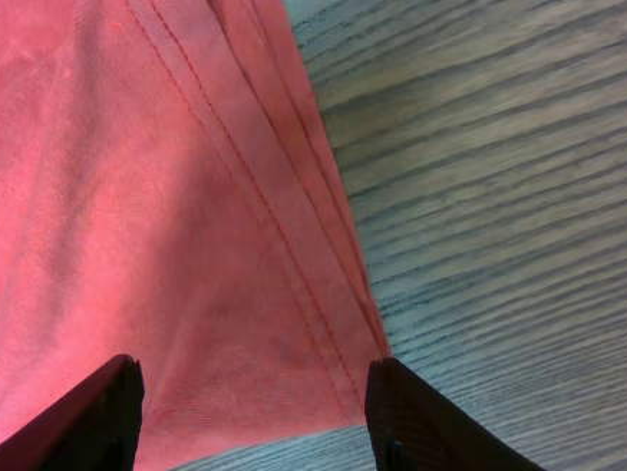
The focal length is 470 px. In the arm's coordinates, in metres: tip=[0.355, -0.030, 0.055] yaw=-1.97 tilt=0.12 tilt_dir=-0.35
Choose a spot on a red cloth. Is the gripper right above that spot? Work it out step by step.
Red cloth: pixel (73, 210)
Where the gripper would land: (254, 254)
Offset right in the picture ≈ -0.060 m
Offset up in the picture ≈ 0.015 m
Picture right, in the arm's axes = (cos(yaw), sin(yaw)) = (cos(-1.97), sin(-1.97)) = (-0.389, -0.921)
Picture up, in the arm's axes = (-sin(yaw), cos(yaw)) = (0.921, -0.389)
Move = offset right × picture right + offset up × picture up = -0.060 × (-0.389, -0.921) + 0.015 × (0.921, -0.389) = (0.037, 0.049) m
New position = tip + move = (0.355, -0.030) + (0.037, 0.049) = (0.392, 0.019) m
Distance to move = √(0.037² + 0.049²) = 0.061 m
Lined up (within 0.02 m)? 0.061 ≥ 0.02, so no
